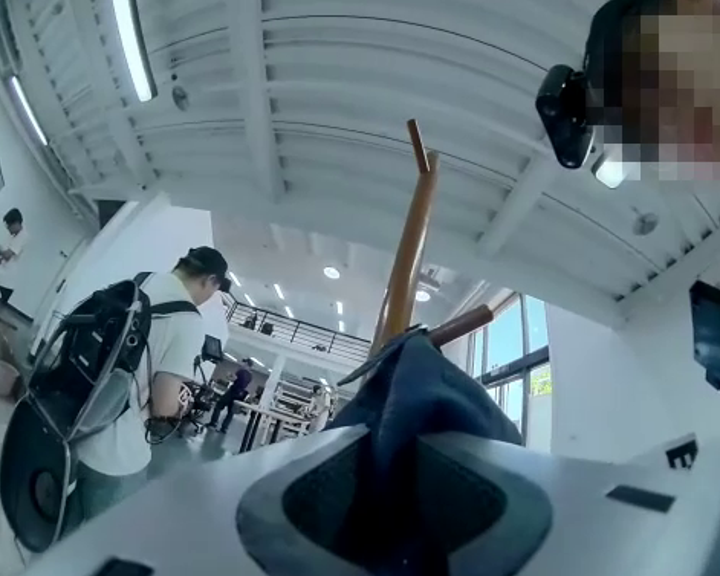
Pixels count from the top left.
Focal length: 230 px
(1) please estimate depth for the spot at pixel (540, 252)
Report lengths in meters. Reply in plain English.
Solution: Around 1.75 metres.
(2) How far back from the lens is the spot at pixel (543, 174)? Report lengths in meters. Reply in plain English.
Solution: Close to 1.10 metres.
(3) How long would a straight line from the spot at pixel (540, 252) to the spot at pixel (557, 257) be? Report lengths in meters. Reply in plain English.
Solution: Approximately 0.19 metres.
(4) Let me know the depth of the spot at pixel (528, 301). Report lengths in meters. Reply in plain English.
Solution: Roughly 4.03 metres from the viewpoint.
(5) How far does the camera sit from the spot at pixel (309, 225)? Report lengths in meters. Reply in plain English.
Solution: The spot at pixel (309, 225) sits about 2.00 metres away.
(6) depth check: the spot at pixel (334, 310) vs the spot at pixel (557, 257), which is farther
Reply in plain English.
Solution: The spot at pixel (334, 310) is the farther one.
(7) Estimate depth: the spot at pixel (419, 196). Report lengths in meters. Reply in plain English.
Solution: About 0.33 metres.
(8) Between the spot at pixel (309, 225) and the spot at pixel (543, 174), what's the distance? Report lengths in meters. Reply in plain English.
Solution: approx 1.79 metres
